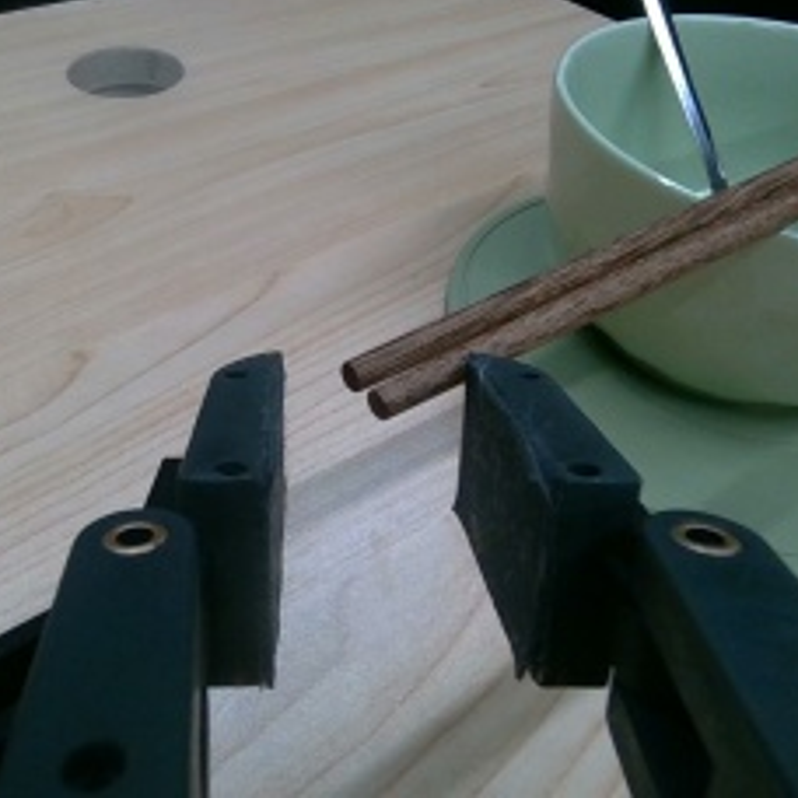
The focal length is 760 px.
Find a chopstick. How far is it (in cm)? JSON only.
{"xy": [411, 369], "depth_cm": 11.3}
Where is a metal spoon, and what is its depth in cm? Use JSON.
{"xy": [663, 33], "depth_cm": 21.3}
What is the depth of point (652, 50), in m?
0.218
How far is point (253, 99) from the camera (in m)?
0.317
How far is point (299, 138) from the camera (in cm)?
29.8
